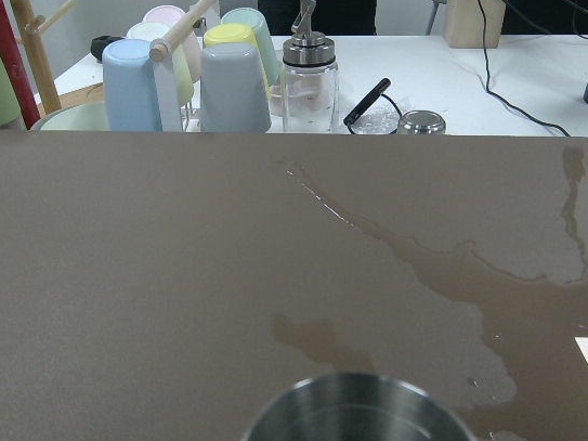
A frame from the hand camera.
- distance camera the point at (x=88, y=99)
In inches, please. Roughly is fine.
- The point at (x=88, y=99) sits about 31 in away.
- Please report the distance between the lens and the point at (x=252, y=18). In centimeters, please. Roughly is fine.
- It's about 58 cm away.
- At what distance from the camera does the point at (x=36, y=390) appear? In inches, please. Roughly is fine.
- Maybe 10 in.
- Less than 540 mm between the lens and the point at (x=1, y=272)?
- Yes
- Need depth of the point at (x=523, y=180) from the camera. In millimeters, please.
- Roughly 390 mm from the viewpoint.
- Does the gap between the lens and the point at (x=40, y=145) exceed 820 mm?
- No
